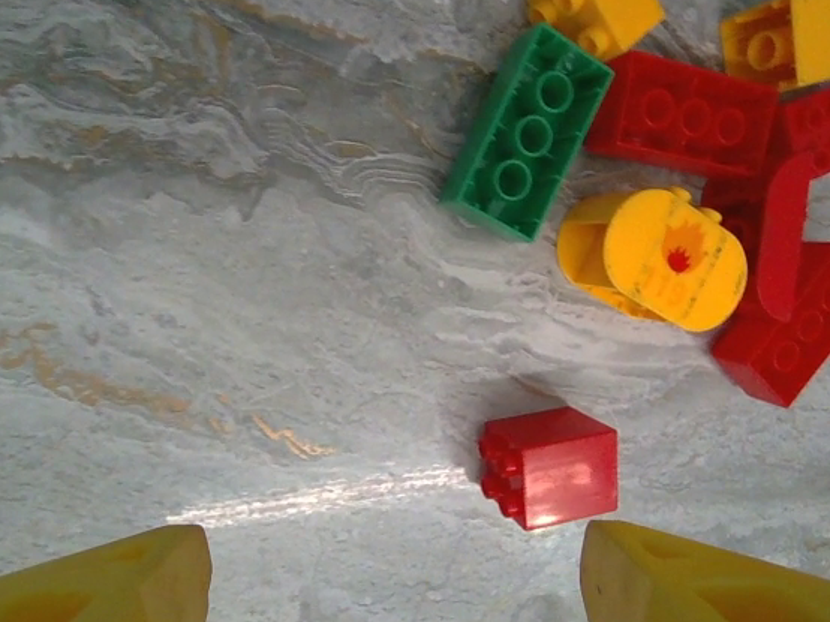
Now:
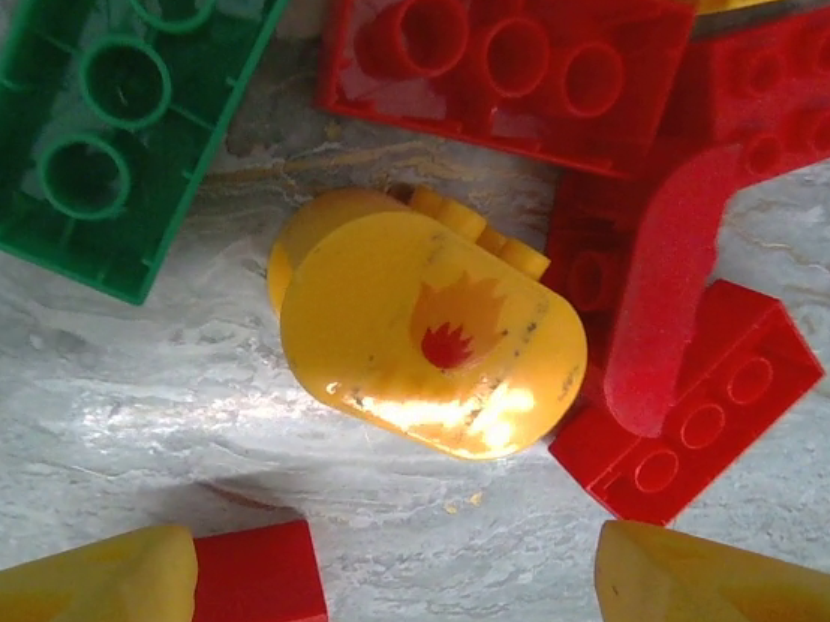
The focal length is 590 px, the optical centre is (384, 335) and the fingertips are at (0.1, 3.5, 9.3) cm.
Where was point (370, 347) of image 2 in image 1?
[644, 259]
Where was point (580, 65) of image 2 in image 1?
[724, 119]
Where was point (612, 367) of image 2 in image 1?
[760, 276]
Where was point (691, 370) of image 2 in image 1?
[800, 286]
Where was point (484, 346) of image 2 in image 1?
[696, 261]
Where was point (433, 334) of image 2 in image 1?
[672, 253]
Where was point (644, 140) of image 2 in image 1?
[760, 155]
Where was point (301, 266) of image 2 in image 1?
[614, 216]
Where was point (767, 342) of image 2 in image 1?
out of view
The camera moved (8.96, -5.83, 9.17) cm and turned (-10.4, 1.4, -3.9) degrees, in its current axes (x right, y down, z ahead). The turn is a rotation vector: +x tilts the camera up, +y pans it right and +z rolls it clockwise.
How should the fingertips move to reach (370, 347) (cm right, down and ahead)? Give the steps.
In image 1: (644, 259)
Lens distortion: small
Corrected for the turn = (644, 259) rotated by (10.4, -1.4, 3.9) degrees = (645, 166)
Shift in x = 645 - 370 = 275 px
Pixels from centre = 645 - 384 = 261 px
Depth = (focal length × move right - pixels from centre × move ahead) / shift = (590 × 8.96 - 261 × 9.17) / 275 = (5286.4 - 2393.37) / 275 = 2893.03 / 275 = 10.5 cm
Right of the camera = (x - centre x) × depth / focal length = (370 - 384) × 10.5 / 590 = -0.2 cm
Down from the camera = (y - centre y) × depth / focal length = (347 - 335) × 10.5 / 590 = 0.2 cm
Offset = (right, down, depth) - fingertips = (-0.2, 0.2, 10.5) - (0.1, 3.5, 9.3) = (-0.3, -3.3, 1.2) cm
Between the fingers? no
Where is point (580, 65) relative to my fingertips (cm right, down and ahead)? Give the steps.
In image 1: (724, 119)
Lens distortion: small
Corrected for the turn = (724, 119) rotated by (10.4, -1.4, 3.9) degrees = (751, 18)
Shift in x = 751 - 580 = 171 px
Pixels from centre = 751 - 384 = 367 px
Depth = (focal length × move right - pixels from centre × move ahead) / shift = (590 × 8.96 - 367 × 9.17) / 171 = (5286.4 - 3365.39) / 171 = 1921.01 / 171 = 11.2 cm
Right of the camera = (x - centre x) × depth / focal length = (580 - 384) × 11.2 / 590 = 3.7 cm
Down from the camera = (y - centre y) × depth / focal length = (65 - 335) × 11.2 / 590 = -5.1 cm
Offset = (right, down, depth) - fingertips = (3.7, -5.1, 11.2) - (0.1, 3.5, 9.3) = (3.6, -8.6, 1.9) cm
Between the fingers? no
